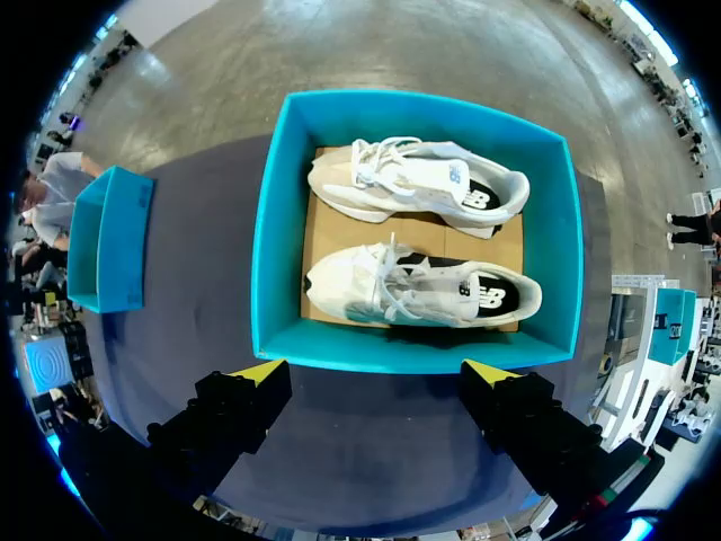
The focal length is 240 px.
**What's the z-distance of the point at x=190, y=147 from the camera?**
approx. 1014 millimetres

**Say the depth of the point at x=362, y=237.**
approx. 340 millimetres

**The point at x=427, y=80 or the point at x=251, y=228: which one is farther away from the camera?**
the point at x=427, y=80

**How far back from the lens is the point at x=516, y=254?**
approx. 343 millimetres

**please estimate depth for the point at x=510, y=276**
approx. 255 millimetres

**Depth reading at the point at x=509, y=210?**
approx. 241 millimetres

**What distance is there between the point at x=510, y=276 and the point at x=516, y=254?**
approx. 118 millimetres

